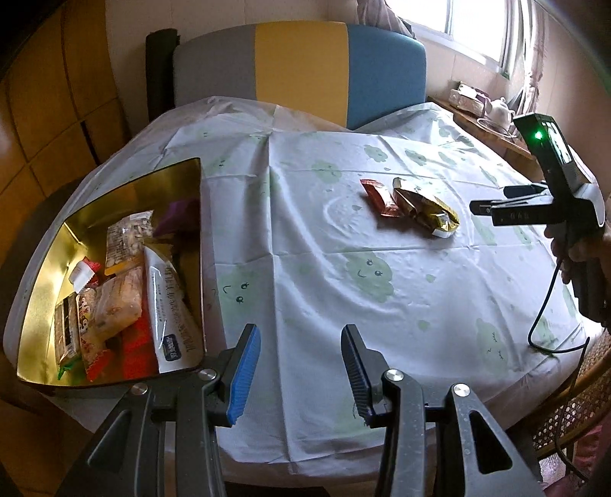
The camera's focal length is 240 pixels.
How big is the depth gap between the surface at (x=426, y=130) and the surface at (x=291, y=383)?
0.549 metres
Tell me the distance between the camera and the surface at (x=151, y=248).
0.209 metres
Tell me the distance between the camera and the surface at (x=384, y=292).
0.211 metres
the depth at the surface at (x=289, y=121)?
0.790 metres
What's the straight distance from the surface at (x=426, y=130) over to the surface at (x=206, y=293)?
0.961 metres
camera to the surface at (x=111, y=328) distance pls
0.149 metres
